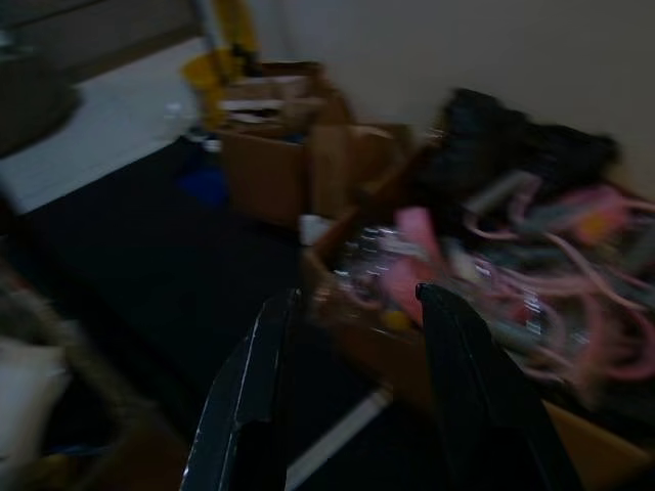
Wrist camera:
- Depth to the surface at 234,49, please.
- 105.8 cm
- Taking 36 cm as the threshold, is the surface at 376,410 beyond it from the camera? Write 1 for yes and 0 for no.
- 1
- Which is closer: the surface at 538,350, the surface at 338,159?
- The surface at 538,350
- How far away from the viewer does the surface at 227,442 sit?
- 6.4 cm
- Depth ordering question: the surface at 432,218 in front of the surface at 557,210 relative to the camera? Write 1 for yes and 0 for no.
- 0
- Between the surface at 338,159 and the surface at 234,49, what's the distance?
- 43.1 cm
